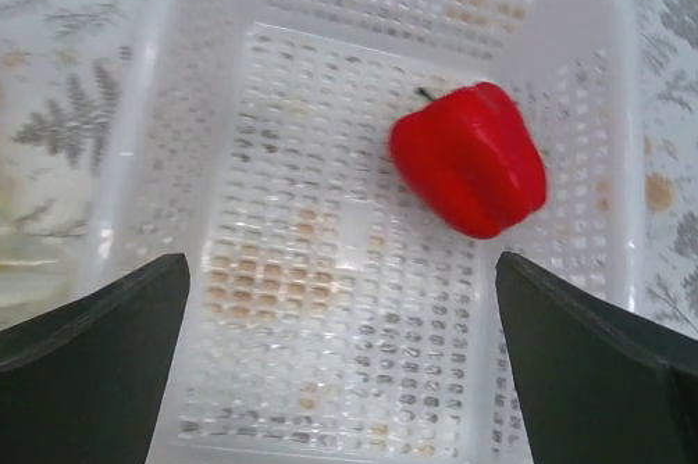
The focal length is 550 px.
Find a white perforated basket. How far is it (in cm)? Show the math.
Location: (178, 93)
Opposite edges: (102, 193), (643, 193)
Size in the image = 643 - 102 = 541 px
True size ≈ 27.3 cm
Distance = focal length · true size / size in the image = 550 · 27.3 / 541 = 27.8 cm
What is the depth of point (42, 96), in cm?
33.2
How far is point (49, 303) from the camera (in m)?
0.308
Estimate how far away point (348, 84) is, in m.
0.381
